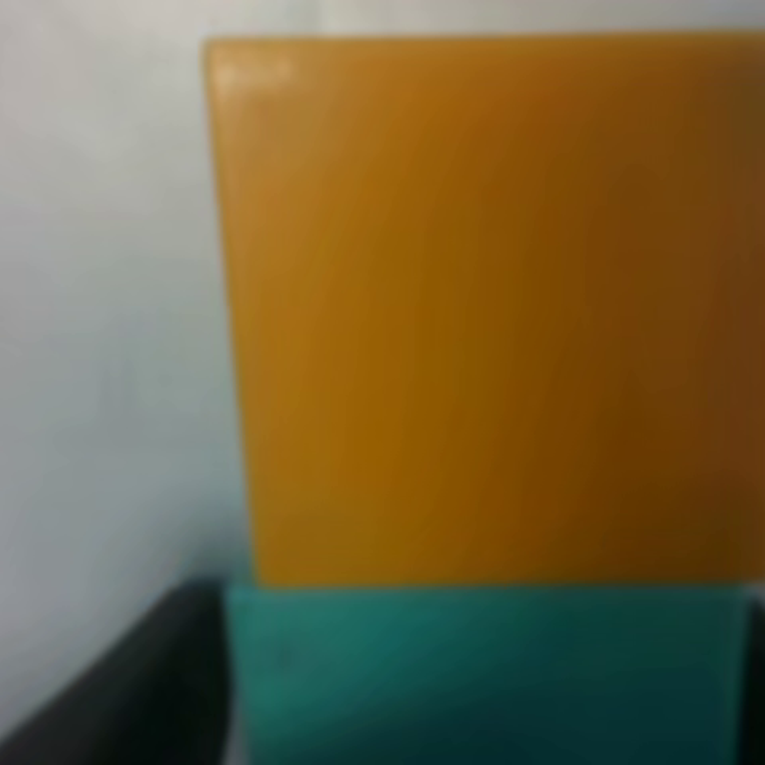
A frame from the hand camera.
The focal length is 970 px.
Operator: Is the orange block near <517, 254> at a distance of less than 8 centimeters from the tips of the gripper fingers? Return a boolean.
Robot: True
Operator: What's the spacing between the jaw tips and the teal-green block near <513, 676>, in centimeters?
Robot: Approximately 3.3 centimeters.
